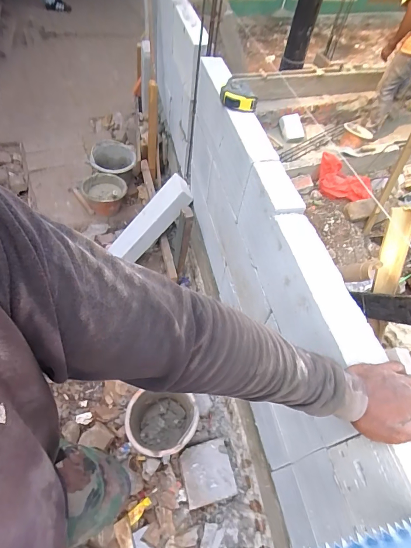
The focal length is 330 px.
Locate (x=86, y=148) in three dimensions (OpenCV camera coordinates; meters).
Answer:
(-0.882, -0.929, 2.418)

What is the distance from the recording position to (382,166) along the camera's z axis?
2.293 m

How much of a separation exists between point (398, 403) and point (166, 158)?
2.037 m

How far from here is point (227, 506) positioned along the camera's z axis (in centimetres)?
118.4

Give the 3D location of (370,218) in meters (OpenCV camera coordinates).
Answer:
(0.913, -0.309, 1.812)

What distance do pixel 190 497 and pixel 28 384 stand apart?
1141 millimetres

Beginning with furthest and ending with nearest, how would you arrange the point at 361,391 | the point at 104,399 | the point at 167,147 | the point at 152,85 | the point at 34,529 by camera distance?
the point at 167,147, the point at 152,85, the point at 104,399, the point at 361,391, the point at 34,529

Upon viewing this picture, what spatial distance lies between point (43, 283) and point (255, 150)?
100.5cm

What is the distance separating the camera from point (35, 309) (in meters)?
0.212

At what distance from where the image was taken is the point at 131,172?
220.8 centimetres

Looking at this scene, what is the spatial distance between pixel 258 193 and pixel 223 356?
0.552m

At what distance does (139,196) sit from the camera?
2214 millimetres

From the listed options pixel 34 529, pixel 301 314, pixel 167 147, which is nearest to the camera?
pixel 34 529

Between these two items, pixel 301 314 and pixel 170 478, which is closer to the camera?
pixel 301 314

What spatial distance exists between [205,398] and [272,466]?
543mm

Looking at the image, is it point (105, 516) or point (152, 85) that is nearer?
point (105, 516)

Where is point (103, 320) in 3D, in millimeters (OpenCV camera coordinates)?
(-79, 36, 253)

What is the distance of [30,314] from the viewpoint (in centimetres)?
21.1

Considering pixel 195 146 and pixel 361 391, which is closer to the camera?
pixel 361 391

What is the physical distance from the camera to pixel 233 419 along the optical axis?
48.60 inches

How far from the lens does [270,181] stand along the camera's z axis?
760 mm

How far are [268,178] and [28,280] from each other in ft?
2.175

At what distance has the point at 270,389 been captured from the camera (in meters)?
0.385
